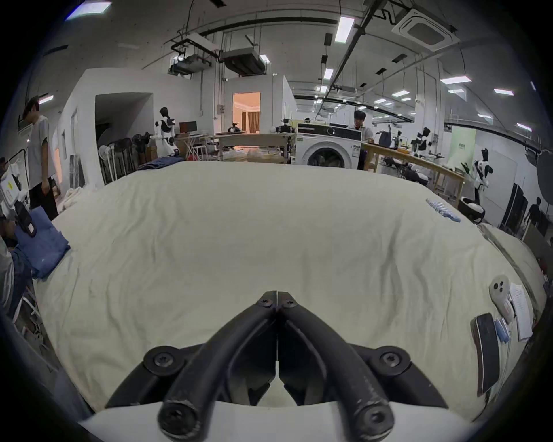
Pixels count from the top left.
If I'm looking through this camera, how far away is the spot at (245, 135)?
144 cm
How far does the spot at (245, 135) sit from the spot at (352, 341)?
166 cm
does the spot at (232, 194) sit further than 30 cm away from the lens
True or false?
true
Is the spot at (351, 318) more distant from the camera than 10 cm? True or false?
true
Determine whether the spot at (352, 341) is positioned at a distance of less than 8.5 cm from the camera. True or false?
false
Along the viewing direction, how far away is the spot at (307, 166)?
92 cm
